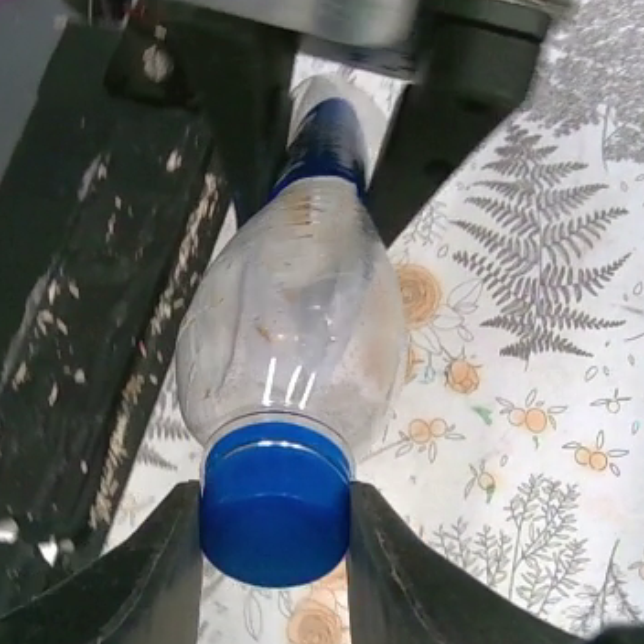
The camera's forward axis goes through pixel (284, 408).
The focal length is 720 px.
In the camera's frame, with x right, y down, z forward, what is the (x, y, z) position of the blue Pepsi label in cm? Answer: 1.2, -7.5, 20.7
